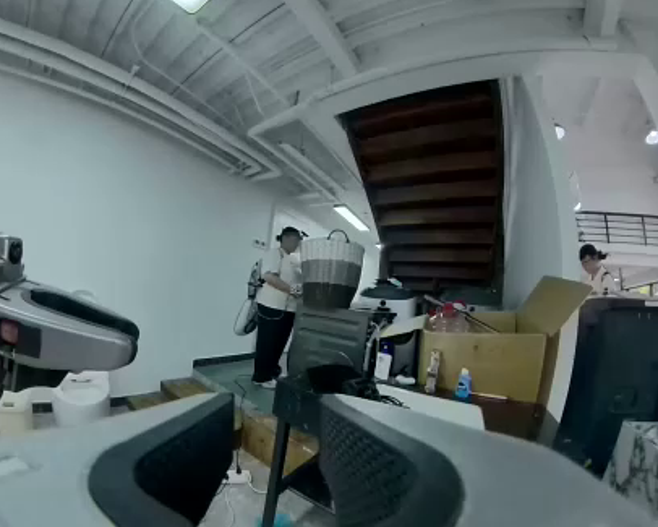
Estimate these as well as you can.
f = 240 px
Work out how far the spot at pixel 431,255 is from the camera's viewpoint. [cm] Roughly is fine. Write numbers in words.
two hundred eighty-one centimetres
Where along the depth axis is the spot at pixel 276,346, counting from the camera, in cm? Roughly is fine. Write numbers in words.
two hundred eighteen centimetres
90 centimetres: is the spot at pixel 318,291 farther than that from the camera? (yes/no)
yes
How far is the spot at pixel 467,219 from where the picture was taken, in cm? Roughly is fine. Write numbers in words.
two hundred thirty centimetres
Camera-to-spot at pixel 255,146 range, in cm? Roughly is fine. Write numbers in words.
two hundred thirty-nine centimetres
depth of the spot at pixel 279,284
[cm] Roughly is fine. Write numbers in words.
two hundred sixteen centimetres
